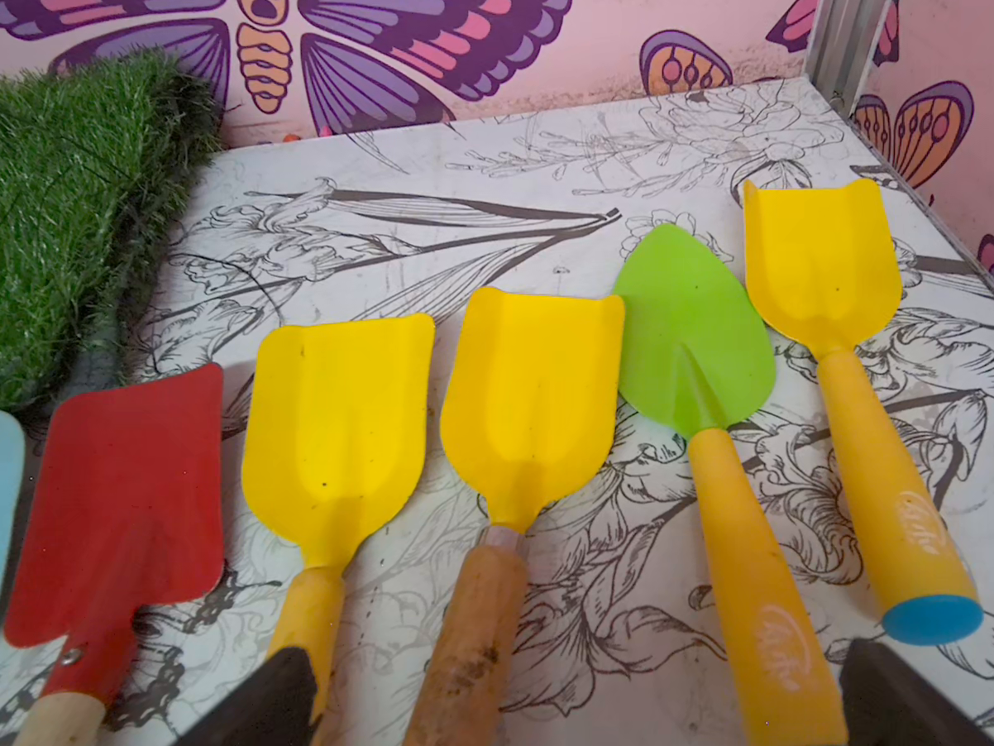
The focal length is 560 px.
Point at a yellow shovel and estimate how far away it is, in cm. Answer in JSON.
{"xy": [336, 441], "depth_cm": 21.6}
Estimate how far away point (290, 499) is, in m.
0.205
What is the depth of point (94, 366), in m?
0.241
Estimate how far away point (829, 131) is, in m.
0.356
